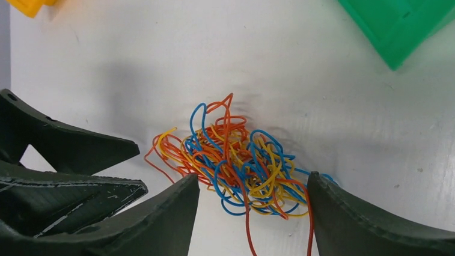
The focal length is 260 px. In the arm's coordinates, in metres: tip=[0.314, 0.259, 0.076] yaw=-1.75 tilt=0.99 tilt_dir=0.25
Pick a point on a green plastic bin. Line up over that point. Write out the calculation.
Green plastic bin: pixel (397, 22)
Going straight down, the gripper lands at: (294, 168)
Error right in the image ≈ 0.072 m
Error up in the image ≈ 0.077 m
Image right, in the arm's axes = (cos(yaw), sin(yaw)) = (cos(-1.75), sin(-1.75)) = (-0.178, -0.984)
Image up, in the arm's axes = (-sin(yaw), cos(yaw)) = (0.984, -0.178)
Move = error right * image right + error up * image up = 0.072 * (-0.178, -0.984) + 0.077 * (0.984, -0.178) = (0.063, -0.085) m
Goal = tip + move = (0.314, 0.259) + (0.063, -0.085) = (0.377, 0.174) m
Length of the move = sqrt(0.063^2 + (-0.085)^2) = 0.106 m
Already lined up (within 0.02 m)? 0.106 >= 0.02, so no
